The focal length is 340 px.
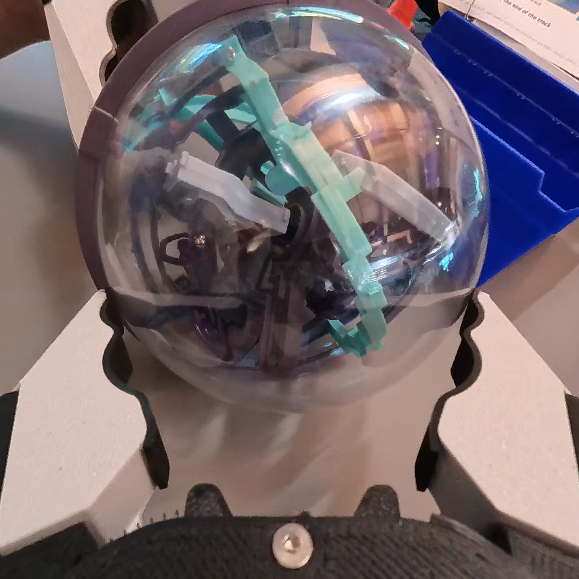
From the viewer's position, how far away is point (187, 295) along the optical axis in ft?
0.339

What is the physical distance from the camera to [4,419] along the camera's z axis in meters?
0.071

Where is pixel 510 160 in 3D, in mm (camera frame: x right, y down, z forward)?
(144, -83, 226)

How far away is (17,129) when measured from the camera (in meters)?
0.267

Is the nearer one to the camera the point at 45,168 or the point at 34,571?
the point at 34,571

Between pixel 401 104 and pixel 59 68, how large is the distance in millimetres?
126

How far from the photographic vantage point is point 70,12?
0.444ft

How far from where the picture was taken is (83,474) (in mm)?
61

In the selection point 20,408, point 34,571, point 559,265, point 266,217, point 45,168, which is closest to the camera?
point 34,571

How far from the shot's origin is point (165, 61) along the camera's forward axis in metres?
0.105

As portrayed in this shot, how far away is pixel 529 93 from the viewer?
0.371 metres

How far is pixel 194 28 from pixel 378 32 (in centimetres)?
5.4

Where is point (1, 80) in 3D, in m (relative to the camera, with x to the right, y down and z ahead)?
(-0.238, -0.171, 0.295)

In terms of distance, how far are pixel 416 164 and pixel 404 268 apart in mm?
30

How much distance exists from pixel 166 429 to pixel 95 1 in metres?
0.186

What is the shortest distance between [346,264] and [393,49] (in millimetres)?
67

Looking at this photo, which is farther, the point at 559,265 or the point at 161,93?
the point at 559,265

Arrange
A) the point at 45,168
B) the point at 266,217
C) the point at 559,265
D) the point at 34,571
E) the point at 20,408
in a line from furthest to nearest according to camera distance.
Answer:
the point at 559,265 → the point at 45,168 → the point at 266,217 → the point at 20,408 → the point at 34,571

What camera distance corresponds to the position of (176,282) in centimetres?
10.4

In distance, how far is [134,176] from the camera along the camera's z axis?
10.4 centimetres

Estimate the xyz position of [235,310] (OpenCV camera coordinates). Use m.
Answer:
(-0.016, 0.007, 0.101)

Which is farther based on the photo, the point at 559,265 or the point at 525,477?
the point at 559,265
